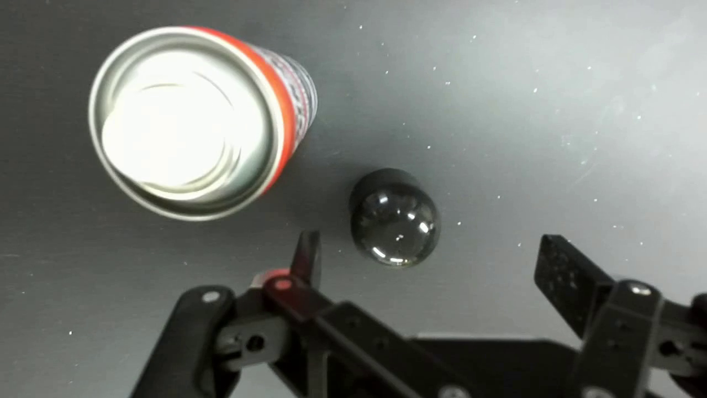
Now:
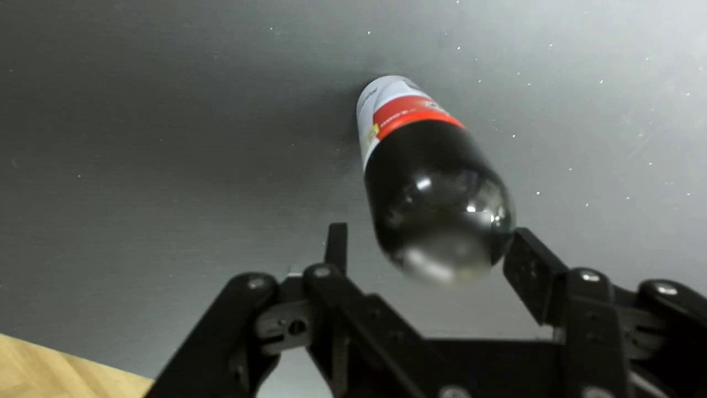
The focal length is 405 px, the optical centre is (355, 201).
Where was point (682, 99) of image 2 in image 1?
[632, 124]
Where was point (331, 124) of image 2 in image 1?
hidden
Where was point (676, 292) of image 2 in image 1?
on the gripper
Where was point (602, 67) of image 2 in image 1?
[537, 74]
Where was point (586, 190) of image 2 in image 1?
[520, 226]
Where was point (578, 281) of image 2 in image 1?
on the gripper
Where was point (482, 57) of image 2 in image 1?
[392, 45]
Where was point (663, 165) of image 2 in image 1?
[610, 202]
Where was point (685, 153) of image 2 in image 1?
[636, 190]
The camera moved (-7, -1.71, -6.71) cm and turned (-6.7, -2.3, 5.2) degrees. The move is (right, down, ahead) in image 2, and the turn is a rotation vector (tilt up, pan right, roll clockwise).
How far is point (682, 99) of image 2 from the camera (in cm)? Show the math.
In image 1: (632, 124)
Lens distortion: small
Without the rotation = (632, 124) rotated by (6.7, 2.3, -5.2) degrees = (656, 43)
Disparity in y = 43 - 99 = -56 px
Pixels from centre = 43 - 201 = -158 px
Depth = (focal length * move down - pixels from centre * move ahead) / disparity = (405 * (-1.71) - (-158) * (-6.71)) / (-56) = (-692.55 - 1060.18) / (-56) = -1752.73 / (-56) = 31.3 cm
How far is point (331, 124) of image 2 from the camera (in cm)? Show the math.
In image 1: hidden, so can't triangulate
Estimated depth ≈ 31.1 cm
